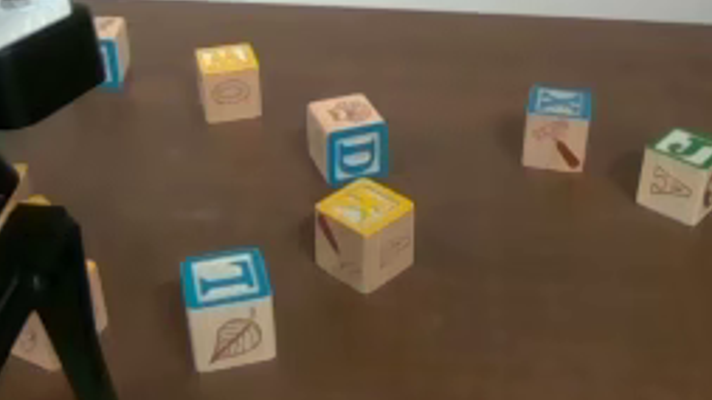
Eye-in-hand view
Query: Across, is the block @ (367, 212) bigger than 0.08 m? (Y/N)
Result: N
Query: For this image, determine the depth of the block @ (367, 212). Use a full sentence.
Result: The block @ (367, 212) sits 0.369 m from the camera.
